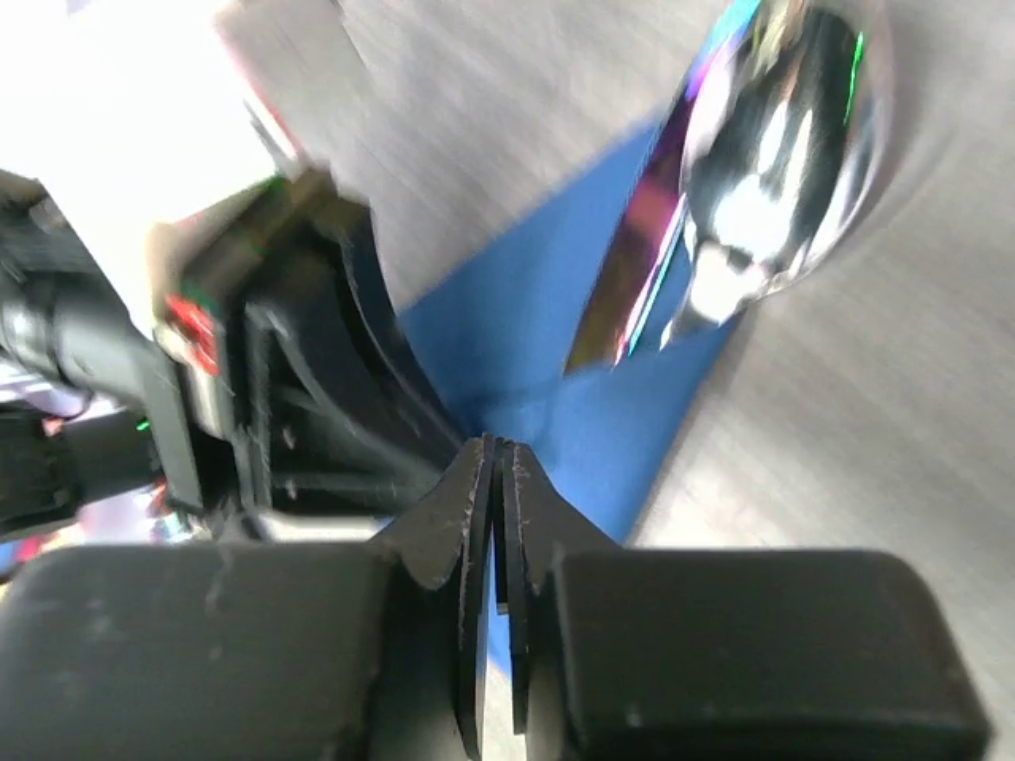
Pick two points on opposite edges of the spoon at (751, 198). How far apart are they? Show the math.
Physical size ~ 5.3 cm
Edge pixels: (653, 154), (841, 239)
Apparent size = sqrt((841 - 653)**2 + (239 - 154)**2) = 206 px
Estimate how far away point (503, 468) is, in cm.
12.4
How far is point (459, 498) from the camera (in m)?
0.103
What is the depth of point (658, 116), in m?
0.162
